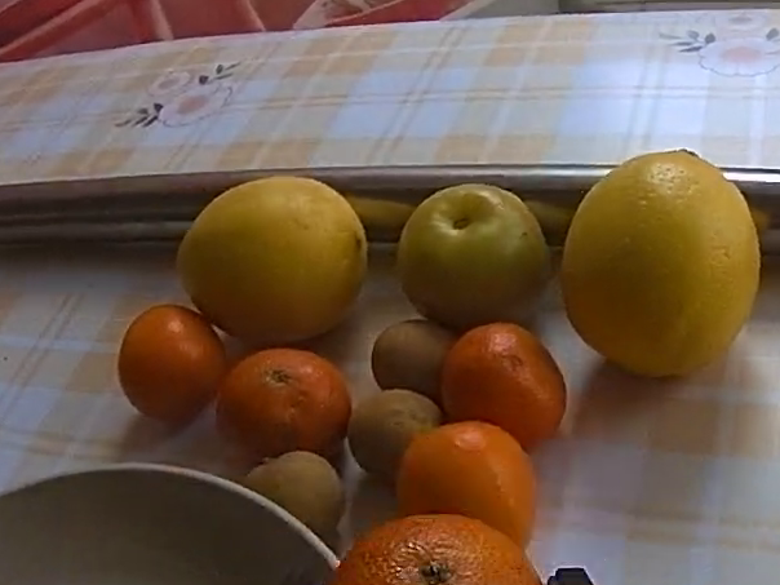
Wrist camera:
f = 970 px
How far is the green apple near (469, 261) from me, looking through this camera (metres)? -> That's 0.280 m.
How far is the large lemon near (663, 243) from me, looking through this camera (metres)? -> That's 0.248 m.
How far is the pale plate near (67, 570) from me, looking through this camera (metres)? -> That's 0.269 m.
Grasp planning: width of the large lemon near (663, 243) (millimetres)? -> Maybe 55 mm.
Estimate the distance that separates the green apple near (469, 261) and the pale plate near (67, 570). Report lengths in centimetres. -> Somewhere around 15.0 cm.
